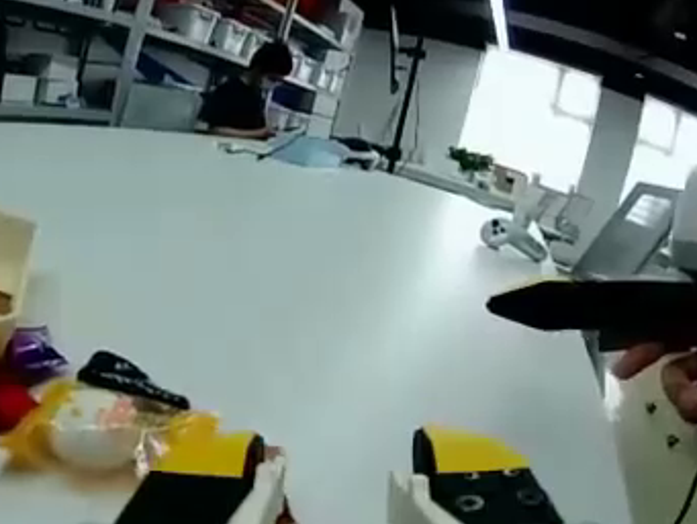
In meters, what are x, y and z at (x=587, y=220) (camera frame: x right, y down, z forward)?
(2.940, -0.485, 4.704)

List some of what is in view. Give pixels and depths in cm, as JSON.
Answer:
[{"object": "white counter", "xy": [285, 283], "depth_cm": 33.5}]

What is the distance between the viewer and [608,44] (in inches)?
147.55

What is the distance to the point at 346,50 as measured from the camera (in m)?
4.179

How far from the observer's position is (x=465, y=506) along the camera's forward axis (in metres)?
0.069

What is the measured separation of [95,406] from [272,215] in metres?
0.431

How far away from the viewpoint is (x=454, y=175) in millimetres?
3505

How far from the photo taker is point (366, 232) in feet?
1.933

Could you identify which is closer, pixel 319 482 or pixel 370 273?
pixel 319 482

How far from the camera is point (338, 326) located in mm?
287

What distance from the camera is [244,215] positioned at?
50.2 cm

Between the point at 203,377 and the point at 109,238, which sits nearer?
the point at 203,377

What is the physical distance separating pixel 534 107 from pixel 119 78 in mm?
4647

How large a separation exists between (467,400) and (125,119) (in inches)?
97.07

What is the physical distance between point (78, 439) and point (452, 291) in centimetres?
37.6

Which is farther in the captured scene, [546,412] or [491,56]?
[491,56]

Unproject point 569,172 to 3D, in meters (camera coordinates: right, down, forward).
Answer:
(2.722, -1.062, 4.734)

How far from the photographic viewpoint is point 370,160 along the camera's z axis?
164.0 cm
